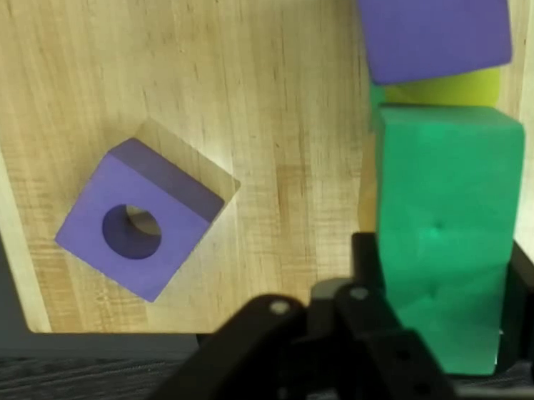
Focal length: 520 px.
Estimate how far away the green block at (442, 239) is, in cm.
14.4
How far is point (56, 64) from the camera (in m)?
0.334
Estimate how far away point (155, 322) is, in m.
0.401
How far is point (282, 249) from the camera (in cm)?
37.1
